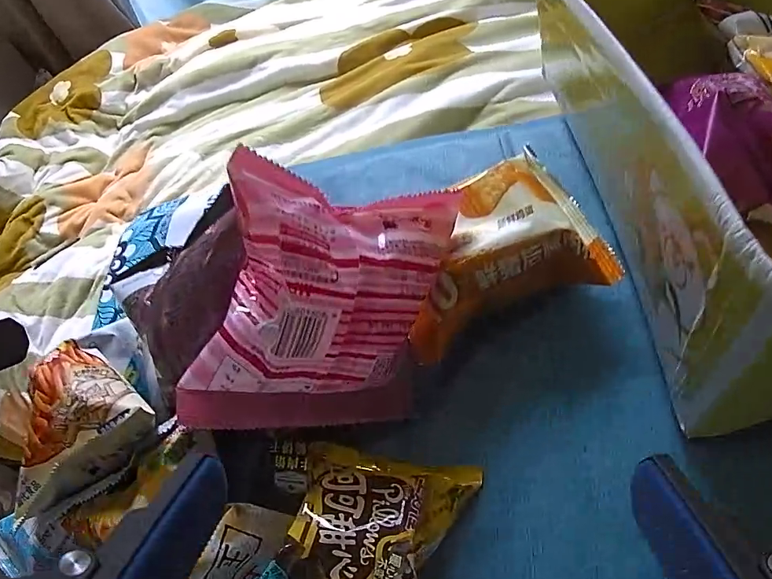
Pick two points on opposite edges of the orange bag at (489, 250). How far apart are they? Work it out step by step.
True size: about 6.4 cm
Edges: (460, 184), (513, 303)
Size in the image = sqrt((513 - 460)^2 + (303 - 184)^2) = 130 px
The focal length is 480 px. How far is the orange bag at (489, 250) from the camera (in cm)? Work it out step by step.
Distance = focal length * true size / size in the image = 480 * 6.4 / 130 = 23.6 cm
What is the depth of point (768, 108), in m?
0.185
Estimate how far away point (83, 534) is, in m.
0.172
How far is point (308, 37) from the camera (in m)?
0.776
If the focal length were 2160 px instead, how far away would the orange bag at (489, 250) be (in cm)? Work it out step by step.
Distance = focal length * true size / size in the image = 2160 * 6.4 / 130 = 106.3 cm
